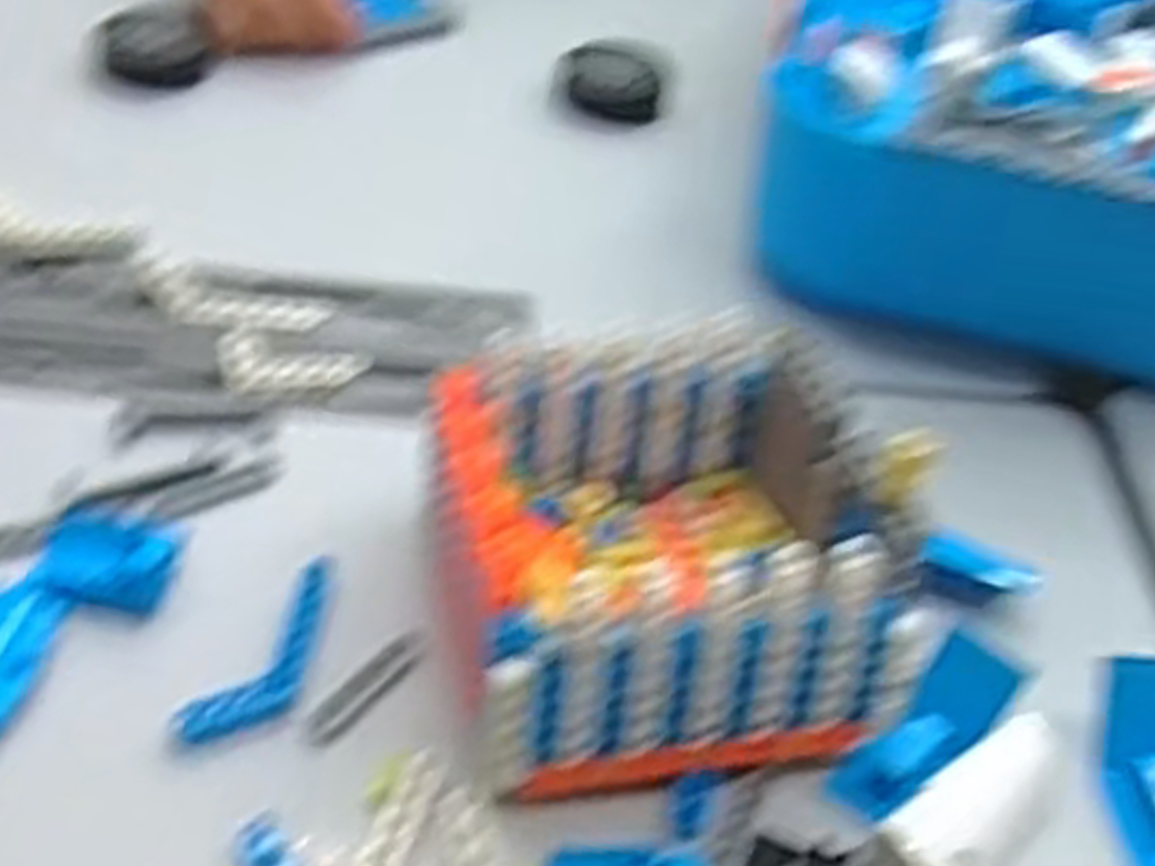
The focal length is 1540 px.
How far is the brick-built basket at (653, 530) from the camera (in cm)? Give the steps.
Opposite edges: (431, 533), (926, 533)
True size ≈ 16.1 cm
Apparent size = 926 - 431 = 495 px
Distance from the camera = focal length * true size / apparent size = 1540 * 16.1 / 495 = 50.1 cm
